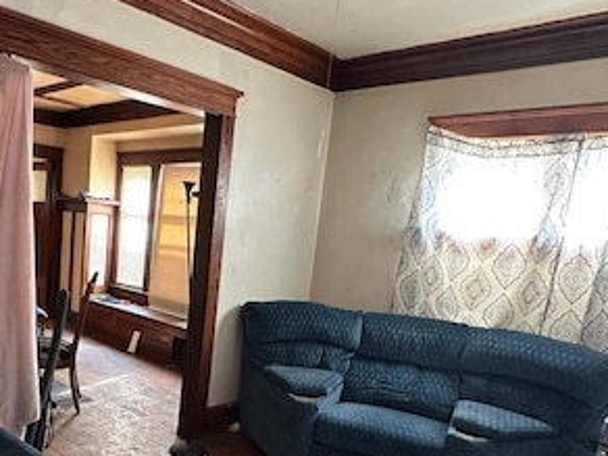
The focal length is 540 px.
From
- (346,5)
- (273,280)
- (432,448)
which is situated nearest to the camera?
(432,448)

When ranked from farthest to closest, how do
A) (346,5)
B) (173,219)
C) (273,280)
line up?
1. (173,219)
2. (273,280)
3. (346,5)

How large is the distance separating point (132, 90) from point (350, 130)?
1.72 meters

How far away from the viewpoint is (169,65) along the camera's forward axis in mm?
2953

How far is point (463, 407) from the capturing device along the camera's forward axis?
2928 millimetres

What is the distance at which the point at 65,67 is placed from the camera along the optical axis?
2459 mm

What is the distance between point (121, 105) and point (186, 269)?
1.75 m

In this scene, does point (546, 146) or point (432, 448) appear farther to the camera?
point (546, 146)

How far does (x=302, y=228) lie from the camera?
401 centimetres

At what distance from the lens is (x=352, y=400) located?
324cm

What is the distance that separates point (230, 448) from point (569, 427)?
1861 millimetres

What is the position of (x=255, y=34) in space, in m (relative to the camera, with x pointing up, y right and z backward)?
(1.10, -0.33, -3.41)

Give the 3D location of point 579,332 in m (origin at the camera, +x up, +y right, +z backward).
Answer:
(-0.60, 1.44, -3.14)

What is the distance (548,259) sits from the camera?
10.7 feet

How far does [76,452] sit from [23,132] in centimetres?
180

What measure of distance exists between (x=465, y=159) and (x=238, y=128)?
4.53 ft

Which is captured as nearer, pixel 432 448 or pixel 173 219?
pixel 432 448

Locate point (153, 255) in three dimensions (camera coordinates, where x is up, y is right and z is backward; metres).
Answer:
(-0.32, -1.67, -5.72)

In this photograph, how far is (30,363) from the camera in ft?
7.14

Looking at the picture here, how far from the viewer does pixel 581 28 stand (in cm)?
326

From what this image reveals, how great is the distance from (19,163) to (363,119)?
2.43 metres

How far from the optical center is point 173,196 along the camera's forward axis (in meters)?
5.64
